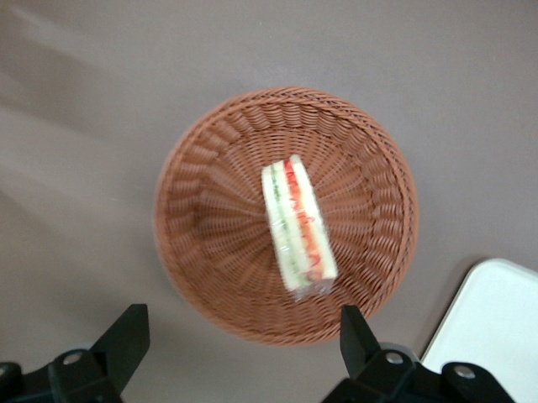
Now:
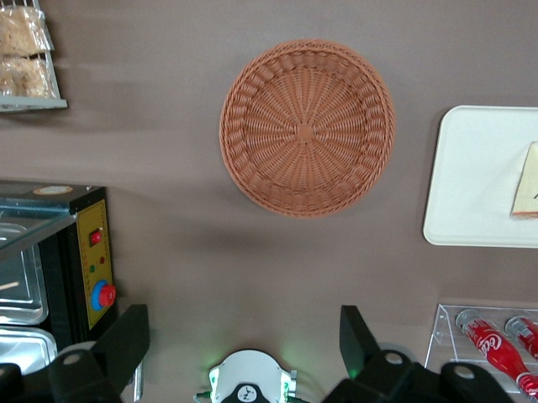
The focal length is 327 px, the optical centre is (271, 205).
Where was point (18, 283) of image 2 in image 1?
out of view
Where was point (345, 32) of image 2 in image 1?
[384, 107]
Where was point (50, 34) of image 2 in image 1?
out of view
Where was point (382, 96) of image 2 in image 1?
[407, 211]
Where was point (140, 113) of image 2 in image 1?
[71, 104]
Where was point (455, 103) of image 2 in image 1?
[496, 253]
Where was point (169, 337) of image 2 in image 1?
out of view
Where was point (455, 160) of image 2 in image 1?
[470, 328]
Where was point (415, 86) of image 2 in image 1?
[452, 211]
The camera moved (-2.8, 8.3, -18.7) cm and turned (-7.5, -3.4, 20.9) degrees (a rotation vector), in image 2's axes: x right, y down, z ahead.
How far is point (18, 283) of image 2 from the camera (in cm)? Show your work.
Same point in image 1: out of view, so can't triangulate
Estimated depth ≈ 57.8 cm
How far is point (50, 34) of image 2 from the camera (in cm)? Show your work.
Same point in image 1: out of view, so can't triangulate
Estimated depth ≈ 56.5 cm
